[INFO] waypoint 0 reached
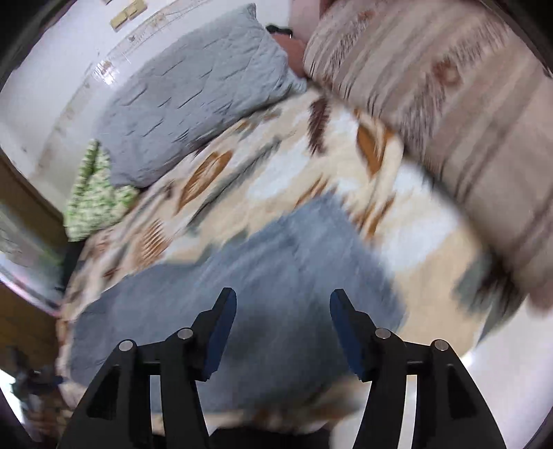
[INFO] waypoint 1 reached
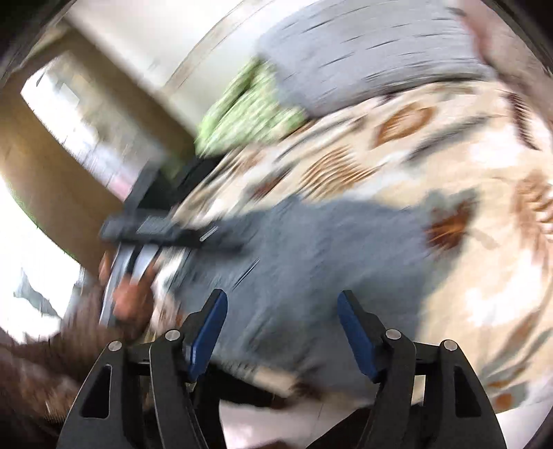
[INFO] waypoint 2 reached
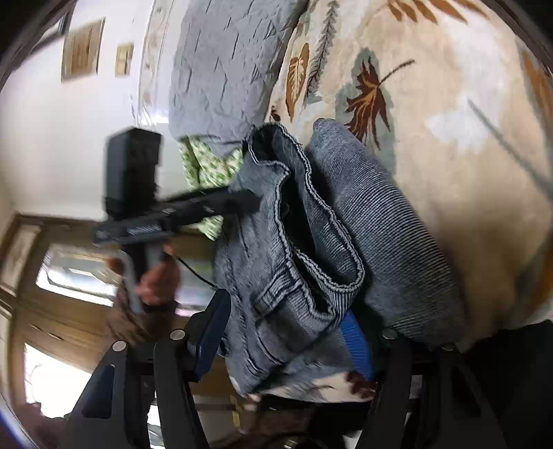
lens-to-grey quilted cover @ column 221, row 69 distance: 42.8 cm
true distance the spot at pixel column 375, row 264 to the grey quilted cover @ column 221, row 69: 61.0 cm
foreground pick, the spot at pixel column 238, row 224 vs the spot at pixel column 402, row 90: the spot at pixel column 402, row 90
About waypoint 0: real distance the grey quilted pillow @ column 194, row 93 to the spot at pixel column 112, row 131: 28.3 cm
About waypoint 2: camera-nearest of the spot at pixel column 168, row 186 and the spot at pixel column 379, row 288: the spot at pixel column 379, row 288
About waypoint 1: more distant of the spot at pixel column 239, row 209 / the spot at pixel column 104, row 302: the spot at pixel column 239, row 209
